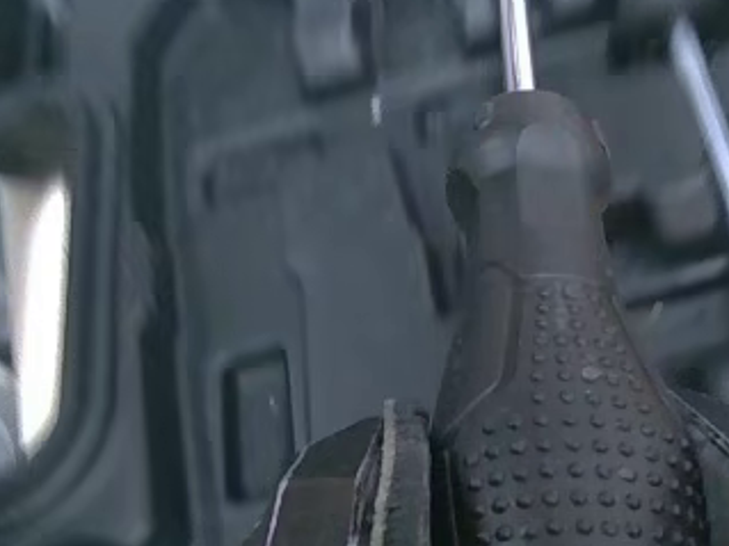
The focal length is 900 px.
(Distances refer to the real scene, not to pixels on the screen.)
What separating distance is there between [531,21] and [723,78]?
0.043 m

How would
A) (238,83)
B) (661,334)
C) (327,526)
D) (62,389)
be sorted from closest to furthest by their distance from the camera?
(327,526)
(661,334)
(62,389)
(238,83)

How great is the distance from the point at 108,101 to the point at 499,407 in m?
0.150

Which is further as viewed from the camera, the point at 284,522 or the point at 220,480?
the point at 220,480

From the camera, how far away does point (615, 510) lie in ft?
0.232

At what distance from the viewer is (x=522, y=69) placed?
16.0 centimetres

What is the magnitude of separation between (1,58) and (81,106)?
0.037 m

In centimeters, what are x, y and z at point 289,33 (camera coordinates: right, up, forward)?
(-1.6, 5.4, 21.0)

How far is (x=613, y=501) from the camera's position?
2.78 inches

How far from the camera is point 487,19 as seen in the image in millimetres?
185

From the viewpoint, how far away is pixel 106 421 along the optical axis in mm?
163

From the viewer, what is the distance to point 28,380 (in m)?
0.187

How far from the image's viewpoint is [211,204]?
193 mm

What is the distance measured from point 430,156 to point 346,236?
23 mm

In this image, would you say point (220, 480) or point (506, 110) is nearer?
point (506, 110)

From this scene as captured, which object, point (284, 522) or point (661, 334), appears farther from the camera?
point (661, 334)

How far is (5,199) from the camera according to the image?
0.670ft

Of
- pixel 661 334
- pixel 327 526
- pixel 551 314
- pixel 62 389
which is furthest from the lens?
pixel 62 389

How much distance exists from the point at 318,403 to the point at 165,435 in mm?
31

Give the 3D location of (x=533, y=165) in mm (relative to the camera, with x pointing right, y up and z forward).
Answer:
(20, 13, 106)

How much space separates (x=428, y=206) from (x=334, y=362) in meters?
0.034

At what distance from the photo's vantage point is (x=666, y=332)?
14.2 centimetres

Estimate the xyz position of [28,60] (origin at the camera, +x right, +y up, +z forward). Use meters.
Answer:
(-0.081, 0.051, 0.234)
